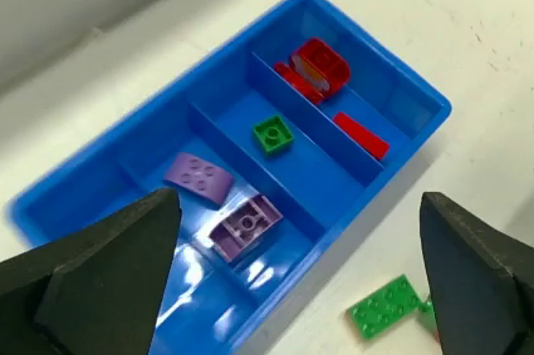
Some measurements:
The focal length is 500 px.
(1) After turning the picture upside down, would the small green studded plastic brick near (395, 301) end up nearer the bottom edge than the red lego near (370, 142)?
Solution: No
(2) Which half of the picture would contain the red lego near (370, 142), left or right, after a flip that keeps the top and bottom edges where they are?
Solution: Left
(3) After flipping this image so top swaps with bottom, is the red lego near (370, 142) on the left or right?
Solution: Right
